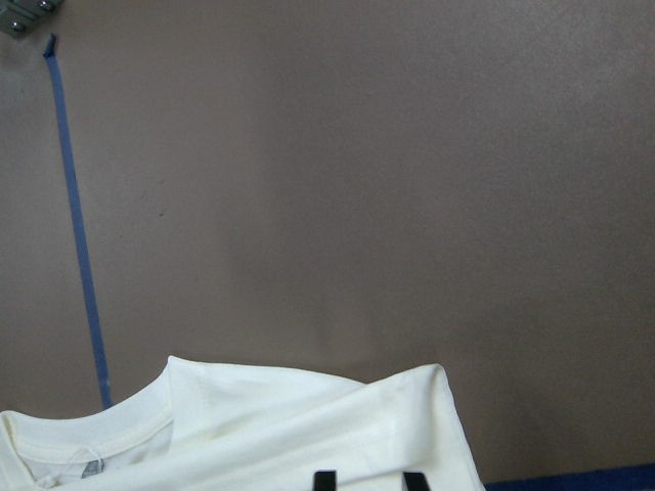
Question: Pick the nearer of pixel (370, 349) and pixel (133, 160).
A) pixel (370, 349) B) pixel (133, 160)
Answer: A)

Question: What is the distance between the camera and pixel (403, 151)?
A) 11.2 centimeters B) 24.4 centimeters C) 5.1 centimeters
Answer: B)

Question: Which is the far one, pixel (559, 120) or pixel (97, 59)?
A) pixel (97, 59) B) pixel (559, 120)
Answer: A)

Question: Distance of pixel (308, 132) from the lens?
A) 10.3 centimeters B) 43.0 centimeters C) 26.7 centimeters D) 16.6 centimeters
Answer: C)

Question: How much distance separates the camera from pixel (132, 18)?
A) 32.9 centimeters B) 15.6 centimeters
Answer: A)

